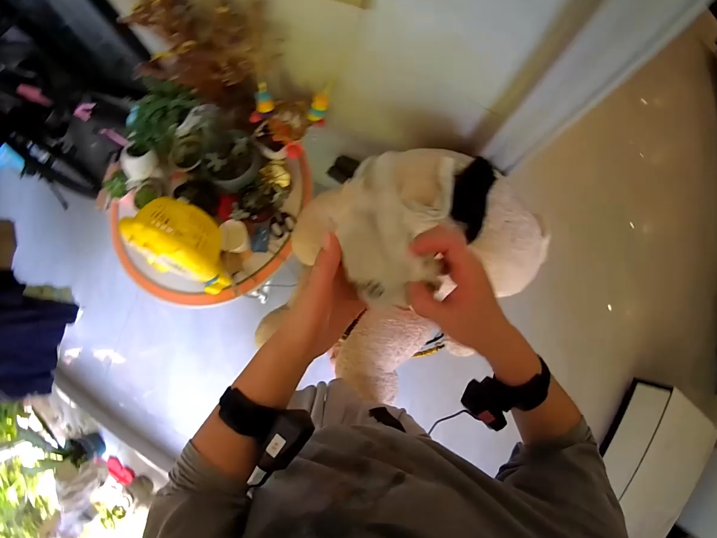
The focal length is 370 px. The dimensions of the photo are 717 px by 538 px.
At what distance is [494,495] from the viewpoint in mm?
270

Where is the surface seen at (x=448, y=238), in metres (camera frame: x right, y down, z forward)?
(0.076, -0.025, 0.302)

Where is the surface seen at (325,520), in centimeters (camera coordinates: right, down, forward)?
(-1.8, 19.4, 23.7)

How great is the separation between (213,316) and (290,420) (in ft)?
3.58

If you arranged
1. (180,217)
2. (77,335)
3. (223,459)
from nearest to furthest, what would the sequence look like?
(223,459), (180,217), (77,335)

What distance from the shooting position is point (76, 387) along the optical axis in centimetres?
111.9

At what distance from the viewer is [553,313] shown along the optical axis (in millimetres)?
1787

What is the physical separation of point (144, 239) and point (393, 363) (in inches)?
26.19

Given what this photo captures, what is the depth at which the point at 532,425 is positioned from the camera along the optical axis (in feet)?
1.10

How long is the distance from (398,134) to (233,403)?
2.099ft

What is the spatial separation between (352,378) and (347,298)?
0.66 metres

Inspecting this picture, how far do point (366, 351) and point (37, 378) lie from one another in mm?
886

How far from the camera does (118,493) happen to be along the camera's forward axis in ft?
2.99

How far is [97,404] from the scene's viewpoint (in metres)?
1.16

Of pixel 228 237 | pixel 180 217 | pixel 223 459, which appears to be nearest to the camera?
pixel 223 459

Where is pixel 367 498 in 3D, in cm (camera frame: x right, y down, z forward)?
(1.4, 19.2, 26.9)

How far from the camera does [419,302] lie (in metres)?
0.32

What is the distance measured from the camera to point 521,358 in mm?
330

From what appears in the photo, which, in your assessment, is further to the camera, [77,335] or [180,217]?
[77,335]

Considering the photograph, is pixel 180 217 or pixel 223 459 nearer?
pixel 223 459

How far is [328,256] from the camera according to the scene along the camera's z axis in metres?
0.29

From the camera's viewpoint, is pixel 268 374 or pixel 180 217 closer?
pixel 268 374

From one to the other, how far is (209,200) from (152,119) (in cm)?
24.2
